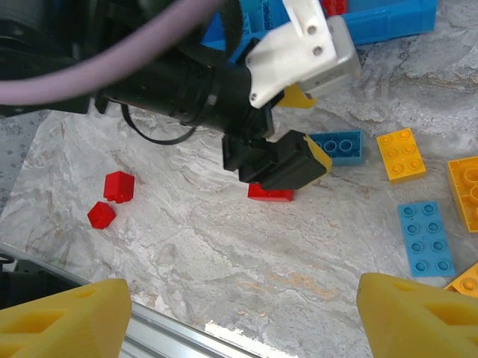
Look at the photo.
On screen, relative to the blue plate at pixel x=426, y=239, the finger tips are lower.
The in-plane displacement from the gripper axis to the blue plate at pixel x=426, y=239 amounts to 6 inches to the right and 3 inches down.
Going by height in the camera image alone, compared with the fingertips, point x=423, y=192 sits higher.
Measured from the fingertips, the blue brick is 10 inches away.
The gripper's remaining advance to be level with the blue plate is 5 inches.
